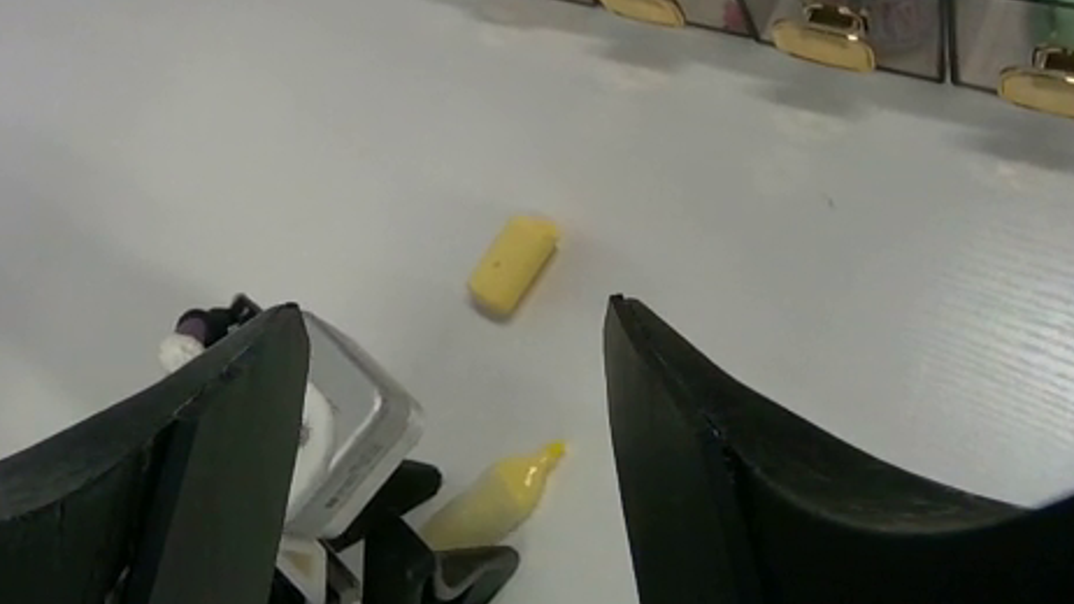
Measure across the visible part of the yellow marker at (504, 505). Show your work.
True size ≈ 2.3 cm
Edge pixels: (481, 477), (520, 524)
Size in the image = sqrt((520 - 481)^2 + (524 - 477)^2) = 61 px
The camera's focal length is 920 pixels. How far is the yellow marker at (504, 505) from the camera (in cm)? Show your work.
Distance from the camera = focal length * true size / size in the image = 920 * 2.3 / 61 = 34.7 cm
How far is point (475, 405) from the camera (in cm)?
38.5
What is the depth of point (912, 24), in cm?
32.0
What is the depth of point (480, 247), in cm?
41.5
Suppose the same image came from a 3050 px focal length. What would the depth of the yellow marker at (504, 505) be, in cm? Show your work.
Distance from the camera = focal length * true size / size in the image = 3050 * 2.3 / 61 = 115.0 cm
